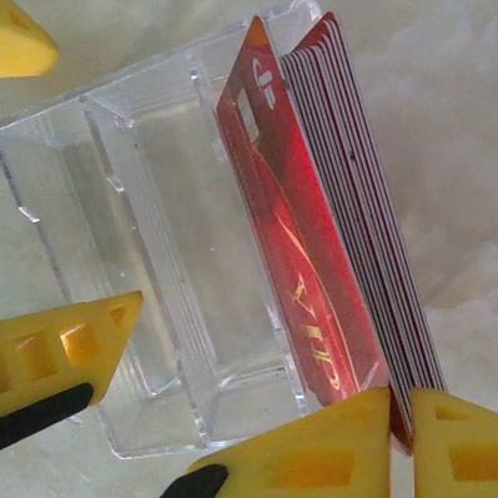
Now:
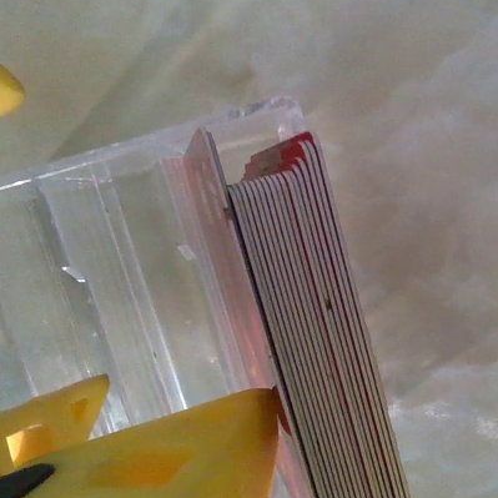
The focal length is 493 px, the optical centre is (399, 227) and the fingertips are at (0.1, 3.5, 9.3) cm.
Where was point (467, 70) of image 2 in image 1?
[417, 41]
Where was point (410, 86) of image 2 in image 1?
[369, 58]
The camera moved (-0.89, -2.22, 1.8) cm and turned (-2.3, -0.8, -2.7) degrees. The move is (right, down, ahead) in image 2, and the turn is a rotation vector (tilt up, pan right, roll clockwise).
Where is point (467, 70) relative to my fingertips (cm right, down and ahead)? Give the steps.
Match in image 1: (417, 41)
Lens distortion: small
Without the rotation = (417, 41) rotated by (2.3, 0.8, 2.7) degrees = (434, 19)
Shift in y = 19 - 70 = -51 px
Pixels from centre = 19 - 227 = -208 px
Depth = (focal length · move down - pixels from centre · move ahead) / shift = (493 · (-2.22) - (-208) · 1.8) / (-51) = (-1094.46 - (-374.4)) / (-51) = -720.06 / (-51) = 14.1 cm
Right of the camera = (x - centre x) · depth / focal length = (467 - 399) · 14.1 / 493 = 1.9 cm
Down from the camera = (y - centre y) · depth / focal length = (70 - 227) · 14.1 / 493 = -4.5 cm
Offset = (right, down, depth) - fingertips = (1.9, -4.5, 14.1) - (0.1, 3.5, 9.3) = (1.8, -8.0, 4.8) cm
Between the fingers? no
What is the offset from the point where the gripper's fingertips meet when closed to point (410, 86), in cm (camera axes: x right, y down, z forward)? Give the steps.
Match in image 1: (369, 58)
Lens distortion: small
Without the rotation = (369, 58) rotated by (2.3, 0.8, 2.7) degrees = (384, 35)
Shift in y = 35 - 86 = -51 px
Pixels from centre = 35 - 227 = -192 px
Depth = (focal length · move down - pixels from centre · move ahead) / shift = (493 · (-2.22) - (-192) · 1.8) / (-51) = (-1094.46 - (-345.6)) / (-51) = -748.86 / (-51) = 14.7 cm
Right of the camera = (x - centre x) · depth / focal length = (410 - 399) · 14.7 / 493 = 0.3 cm
Down from the camera = (y - centre y) · depth / focal length = (86 - 227) · 14.7 / 493 = -4.2 cm
Offset = (right, down, depth) - fingertips = (0.3, -4.2, 14.7) - (0.1, 3.5, 9.3) = (0.2, -7.7, 5.4) cm
Between the fingers? no
